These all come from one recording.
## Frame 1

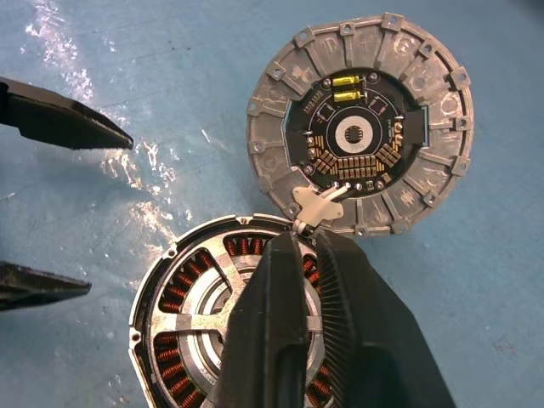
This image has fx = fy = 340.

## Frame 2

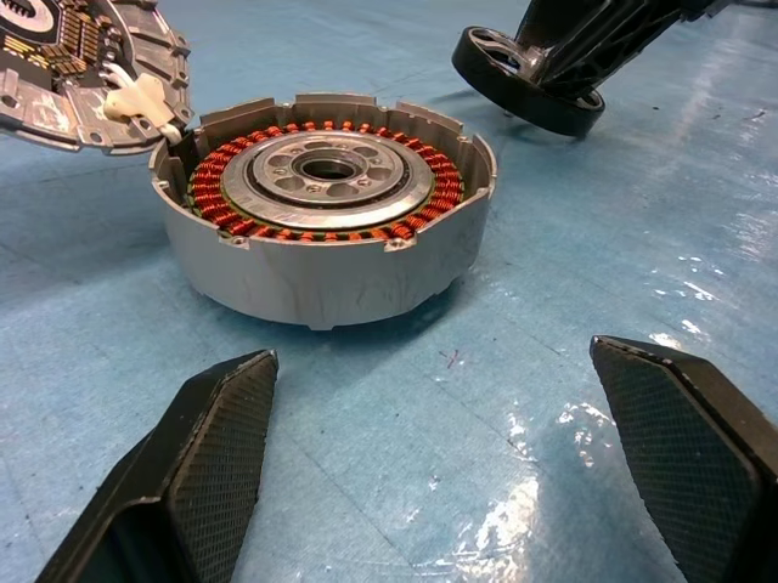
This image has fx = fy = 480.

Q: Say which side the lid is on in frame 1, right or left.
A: right
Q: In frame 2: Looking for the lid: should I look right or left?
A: left
